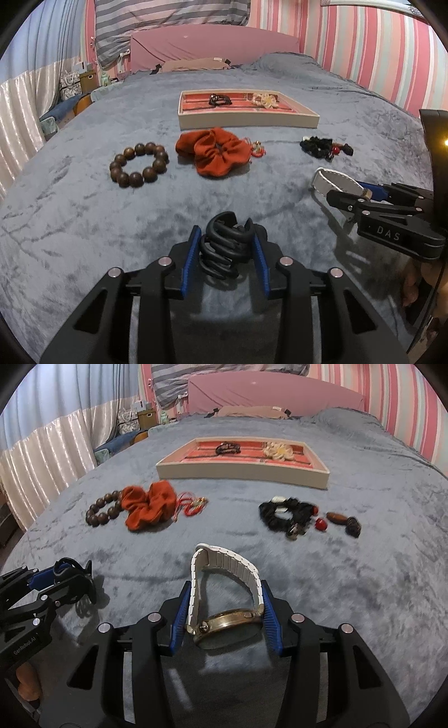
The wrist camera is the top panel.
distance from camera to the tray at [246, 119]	33.3 centimeters
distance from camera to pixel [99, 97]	129.7 centimeters
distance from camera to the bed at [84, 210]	16.4 centimeters
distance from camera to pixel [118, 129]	33.9 centimeters
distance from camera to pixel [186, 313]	10.3 centimeters
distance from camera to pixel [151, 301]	4.9 centimeters
